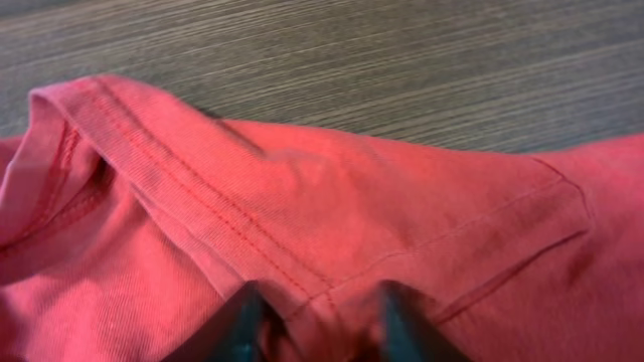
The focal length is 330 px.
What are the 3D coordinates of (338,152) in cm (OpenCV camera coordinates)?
(0.6, -1.0, 11.3)

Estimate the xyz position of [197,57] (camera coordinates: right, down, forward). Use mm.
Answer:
(-55, -55, 144)

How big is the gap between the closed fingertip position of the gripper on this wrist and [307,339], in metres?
0.014

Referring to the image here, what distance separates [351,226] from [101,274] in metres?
0.083

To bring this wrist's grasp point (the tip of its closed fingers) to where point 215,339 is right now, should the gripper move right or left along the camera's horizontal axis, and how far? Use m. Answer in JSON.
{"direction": "left", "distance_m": 0.019}

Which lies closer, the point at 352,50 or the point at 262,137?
the point at 262,137

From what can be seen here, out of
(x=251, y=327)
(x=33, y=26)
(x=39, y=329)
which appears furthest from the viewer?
(x=33, y=26)

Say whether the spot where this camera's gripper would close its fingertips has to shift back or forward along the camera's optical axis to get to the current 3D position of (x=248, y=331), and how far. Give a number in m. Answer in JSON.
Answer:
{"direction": "back", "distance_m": 0.017}

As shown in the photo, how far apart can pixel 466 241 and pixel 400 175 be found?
29 mm

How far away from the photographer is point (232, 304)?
76mm

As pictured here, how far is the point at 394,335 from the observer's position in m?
0.075

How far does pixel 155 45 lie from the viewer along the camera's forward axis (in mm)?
148

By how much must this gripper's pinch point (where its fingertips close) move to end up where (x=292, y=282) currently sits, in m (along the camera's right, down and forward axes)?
(-0.008, -0.003, 0.004)

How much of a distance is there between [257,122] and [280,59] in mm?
37

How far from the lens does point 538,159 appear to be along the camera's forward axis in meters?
0.113

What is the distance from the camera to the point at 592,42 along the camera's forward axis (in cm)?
14.0

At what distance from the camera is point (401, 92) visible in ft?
0.438

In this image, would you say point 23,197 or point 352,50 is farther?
point 352,50

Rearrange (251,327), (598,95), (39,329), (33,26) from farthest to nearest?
1. (33,26)
2. (598,95)
3. (39,329)
4. (251,327)

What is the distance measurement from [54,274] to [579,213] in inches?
6.80

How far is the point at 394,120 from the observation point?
129 millimetres

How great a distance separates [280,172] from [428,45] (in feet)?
0.292

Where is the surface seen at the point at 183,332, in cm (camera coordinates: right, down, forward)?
(-4.3, 4.6, 10.0)

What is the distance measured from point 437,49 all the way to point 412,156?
0.195ft

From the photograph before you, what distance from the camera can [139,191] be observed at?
0.108 metres

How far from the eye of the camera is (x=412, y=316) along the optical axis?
7.1 cm

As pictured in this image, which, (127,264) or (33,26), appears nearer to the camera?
(127,264)
